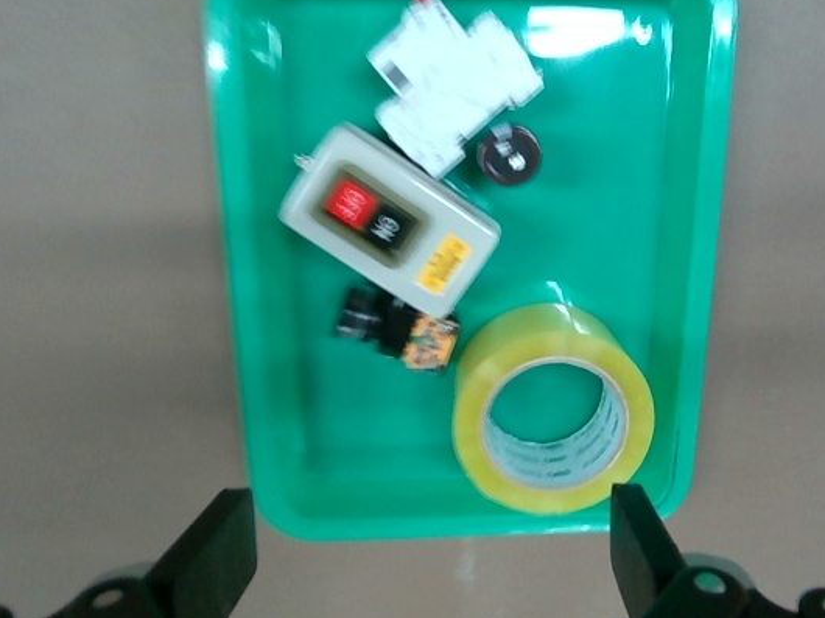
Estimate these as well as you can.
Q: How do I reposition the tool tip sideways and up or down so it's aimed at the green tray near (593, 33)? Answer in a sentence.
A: The planar move that aligns the end effector with the green tray near (593, 33) is 2.9 in right and 6.8 in up.
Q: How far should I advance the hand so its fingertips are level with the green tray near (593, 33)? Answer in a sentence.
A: The along-axis distance from the fingertips to the green tray near (593, 33) works out to 6.6 in.
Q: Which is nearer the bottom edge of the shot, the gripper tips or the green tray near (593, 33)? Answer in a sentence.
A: The gripper tips are closer to the bottom edge than the green tray near (593, 33).
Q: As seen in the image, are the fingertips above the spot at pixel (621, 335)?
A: No.
